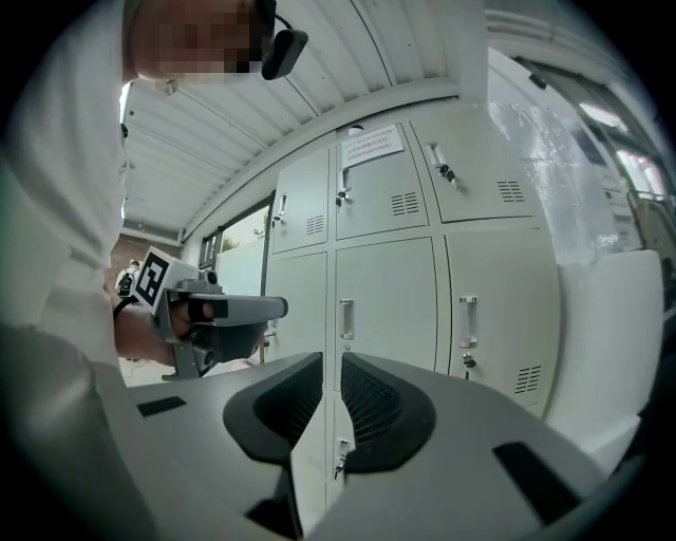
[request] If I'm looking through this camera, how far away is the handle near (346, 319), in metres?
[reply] 0.417 m
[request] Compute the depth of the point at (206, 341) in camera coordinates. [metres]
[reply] 0.130 m
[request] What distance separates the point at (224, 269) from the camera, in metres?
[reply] 2.486 m
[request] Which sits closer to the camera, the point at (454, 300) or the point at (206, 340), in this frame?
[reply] the point at (206, 340)
